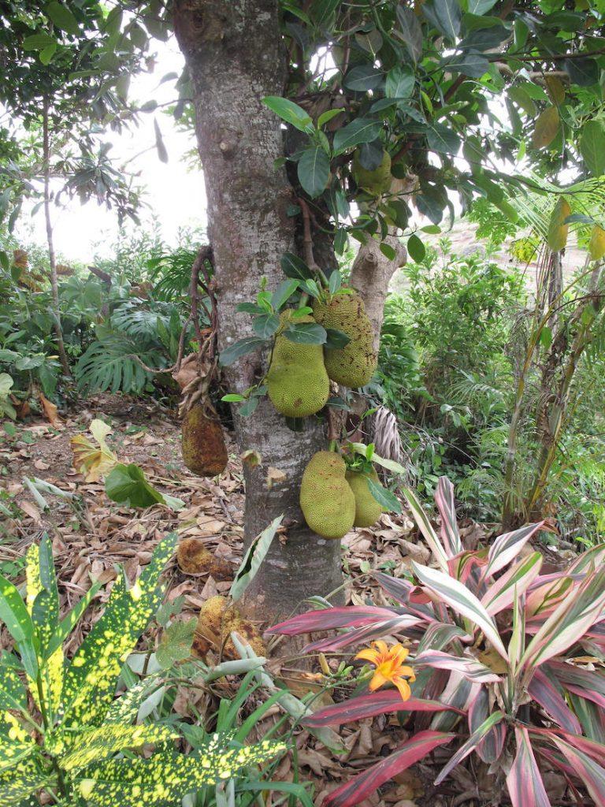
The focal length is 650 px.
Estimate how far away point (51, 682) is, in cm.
105.3
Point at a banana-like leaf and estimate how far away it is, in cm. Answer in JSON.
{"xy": [112, 642], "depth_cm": 108.9}
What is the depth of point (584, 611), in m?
1.29
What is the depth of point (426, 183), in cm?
156.5
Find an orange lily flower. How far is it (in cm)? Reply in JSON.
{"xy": [389, 667], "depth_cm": 117.6}
